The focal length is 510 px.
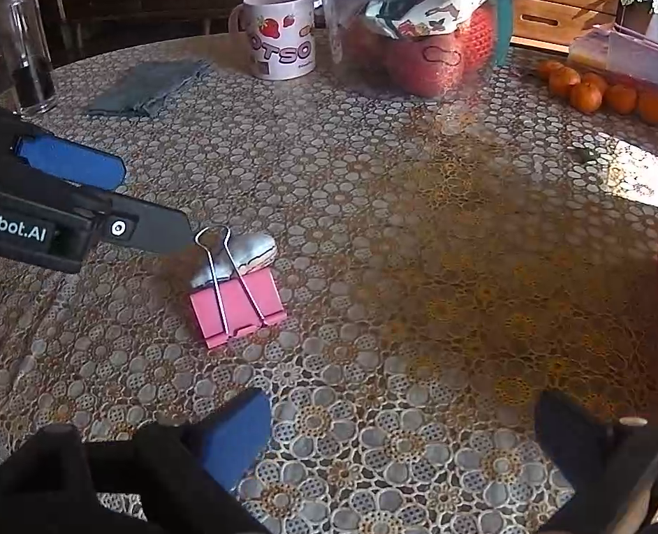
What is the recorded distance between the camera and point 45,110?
59.7cm

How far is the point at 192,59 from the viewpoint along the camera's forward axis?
2.173ft

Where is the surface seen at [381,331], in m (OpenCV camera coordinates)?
(0.030, 0.037, 0.301)

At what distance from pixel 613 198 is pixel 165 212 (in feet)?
1.135

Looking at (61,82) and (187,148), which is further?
(61,82)

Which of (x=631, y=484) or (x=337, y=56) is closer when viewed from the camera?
(x=631, y=484)

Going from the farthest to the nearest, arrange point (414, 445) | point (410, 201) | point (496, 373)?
point (410, 201), point (496, 373), point (414, 445)

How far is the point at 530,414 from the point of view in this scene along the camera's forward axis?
9.84 inches

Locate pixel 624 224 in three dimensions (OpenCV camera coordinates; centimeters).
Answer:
(22.7, -3.4, 35.6)

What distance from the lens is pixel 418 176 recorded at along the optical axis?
1.357 ft

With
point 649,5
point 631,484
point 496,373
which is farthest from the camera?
point 649,5

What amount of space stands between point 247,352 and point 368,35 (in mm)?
365

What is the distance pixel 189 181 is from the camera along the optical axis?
0.435m

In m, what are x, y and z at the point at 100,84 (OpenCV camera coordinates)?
(-0.319, -0.247, 0.637)

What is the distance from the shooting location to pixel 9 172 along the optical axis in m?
0.147

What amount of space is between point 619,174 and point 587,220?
87 millimetres

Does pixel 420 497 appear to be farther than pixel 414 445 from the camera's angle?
No

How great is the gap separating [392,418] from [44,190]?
194 millimetres

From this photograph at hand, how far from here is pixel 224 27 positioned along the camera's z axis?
2040 mm

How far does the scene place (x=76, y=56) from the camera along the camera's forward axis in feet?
7.421

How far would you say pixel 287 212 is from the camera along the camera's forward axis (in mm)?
390

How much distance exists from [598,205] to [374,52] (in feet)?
0.918

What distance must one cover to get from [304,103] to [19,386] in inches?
15.10
